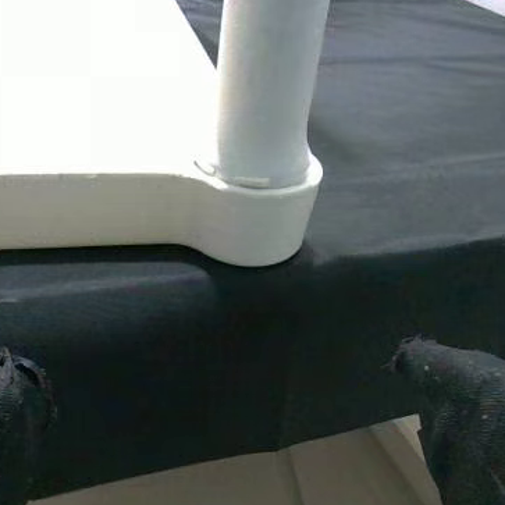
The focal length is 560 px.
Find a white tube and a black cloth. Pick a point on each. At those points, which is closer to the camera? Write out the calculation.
White tube: at (273, 25), depth ≈ 16.3 cm
Black cloth: at (468, 130), depth ≈ 36.4 cm
Depths: 16.3 < 36.4
Answer: white tube
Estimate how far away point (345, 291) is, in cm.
23.4
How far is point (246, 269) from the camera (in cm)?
22.2
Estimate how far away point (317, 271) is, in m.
0.23
